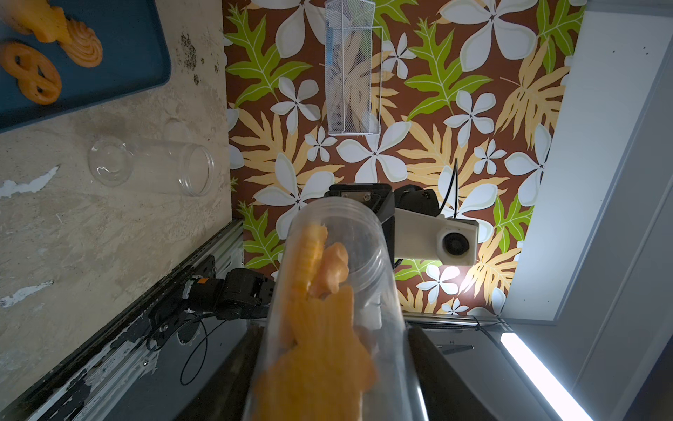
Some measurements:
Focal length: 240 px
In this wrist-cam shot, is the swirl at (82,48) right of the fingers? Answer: nope
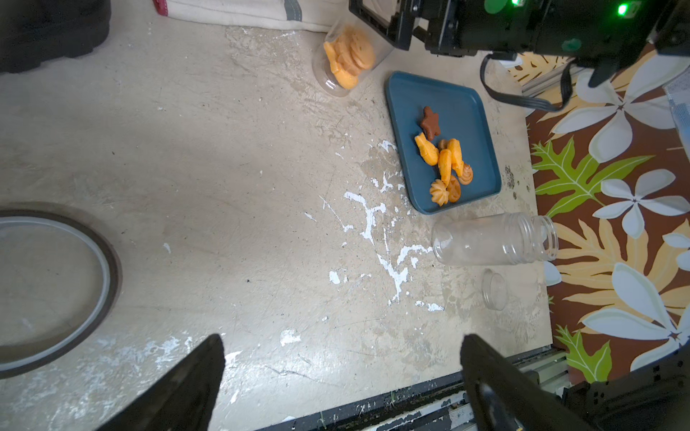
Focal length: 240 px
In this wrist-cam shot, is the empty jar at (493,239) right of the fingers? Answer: yep
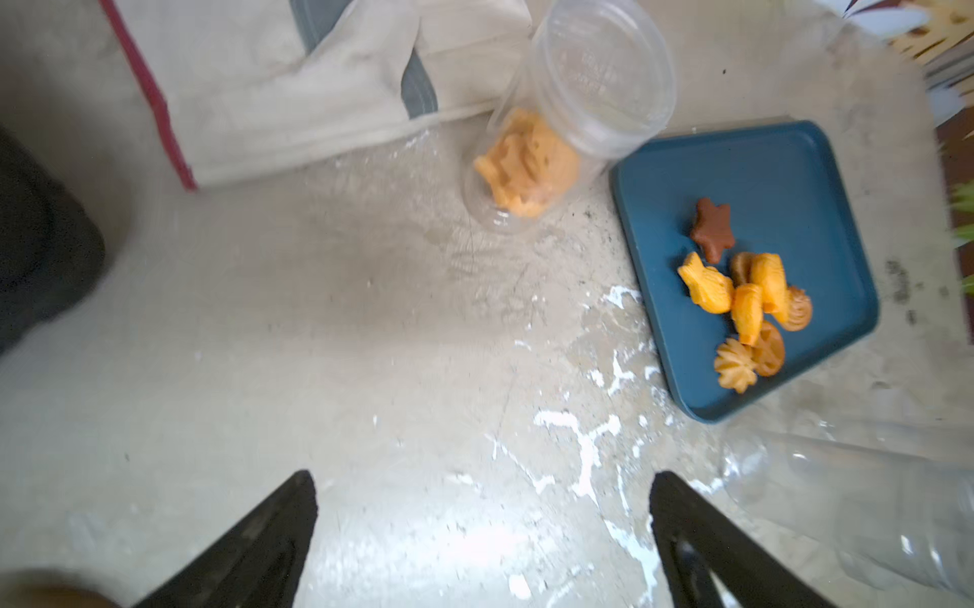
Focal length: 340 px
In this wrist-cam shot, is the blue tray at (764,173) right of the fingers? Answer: yep
